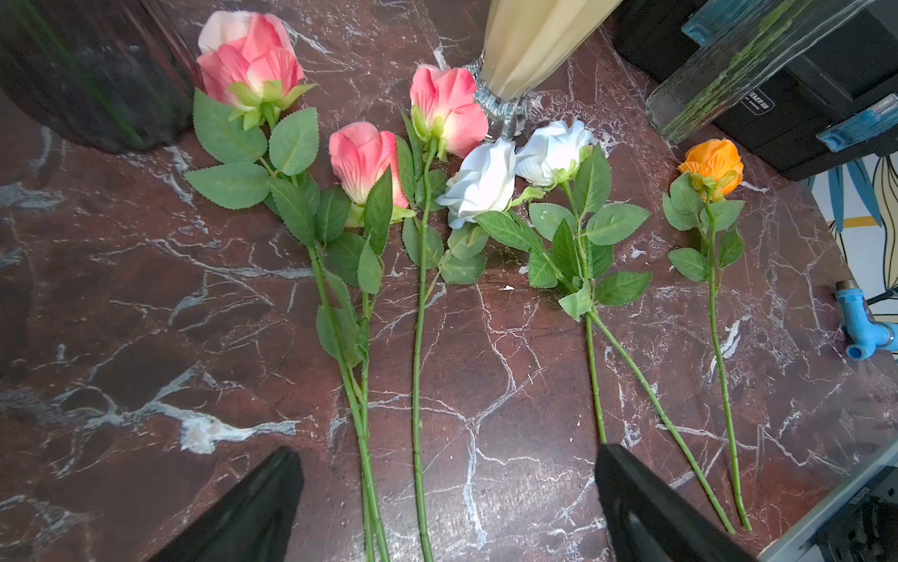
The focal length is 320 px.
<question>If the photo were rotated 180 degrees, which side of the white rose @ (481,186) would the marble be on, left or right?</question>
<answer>Right</answer>
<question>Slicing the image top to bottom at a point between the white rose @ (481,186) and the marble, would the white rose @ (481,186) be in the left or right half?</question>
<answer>Right</answer>
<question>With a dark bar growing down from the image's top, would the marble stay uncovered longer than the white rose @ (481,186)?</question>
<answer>Yes</answer>
